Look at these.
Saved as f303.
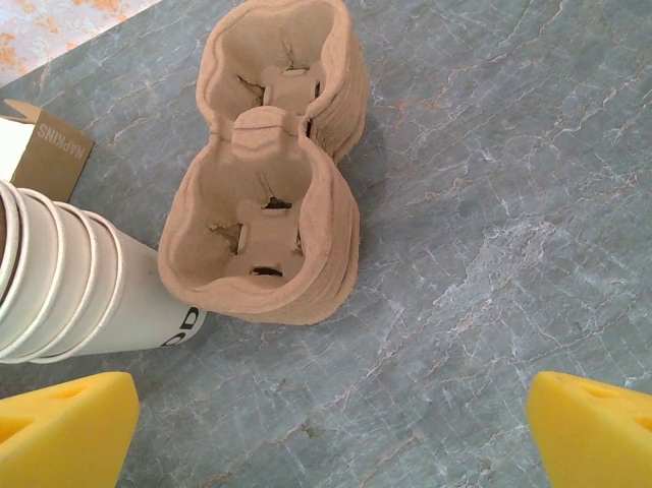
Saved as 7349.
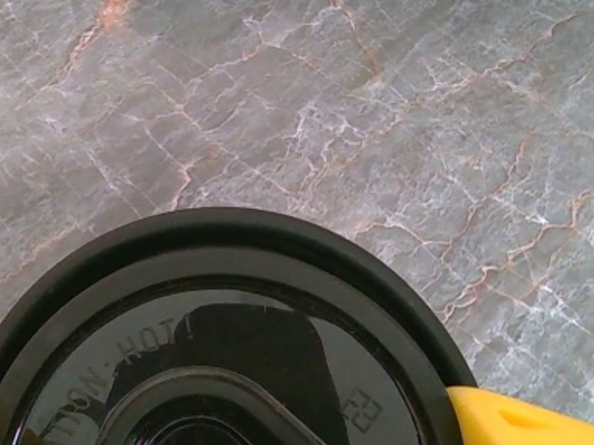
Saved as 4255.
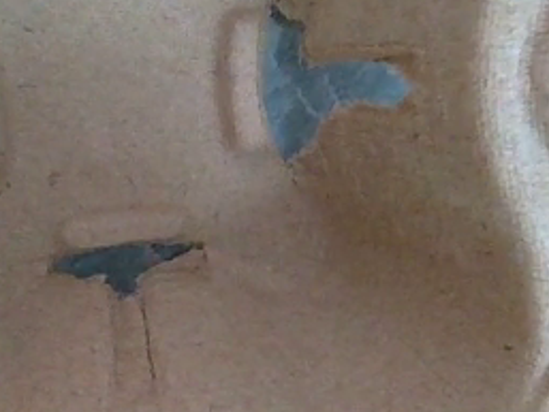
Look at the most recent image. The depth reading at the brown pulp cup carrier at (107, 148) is 0.112 m.
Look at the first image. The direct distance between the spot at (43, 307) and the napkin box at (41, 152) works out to 0.249 m.
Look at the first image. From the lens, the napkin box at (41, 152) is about 0.357 m away.
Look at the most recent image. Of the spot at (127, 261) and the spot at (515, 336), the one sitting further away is the spot at (127, 261).
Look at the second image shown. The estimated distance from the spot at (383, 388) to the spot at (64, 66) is 0.161 m.
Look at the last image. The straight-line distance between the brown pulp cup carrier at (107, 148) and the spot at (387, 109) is 0.038 m.
